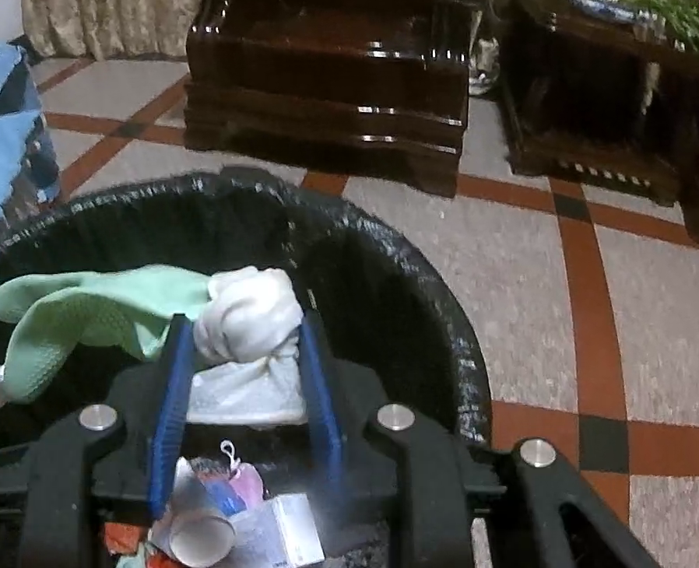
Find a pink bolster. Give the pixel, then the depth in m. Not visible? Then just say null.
null
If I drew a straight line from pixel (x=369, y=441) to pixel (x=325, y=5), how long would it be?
1.688 m
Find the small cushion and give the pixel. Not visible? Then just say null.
null
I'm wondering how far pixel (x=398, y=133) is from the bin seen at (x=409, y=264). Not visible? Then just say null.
0.958 m
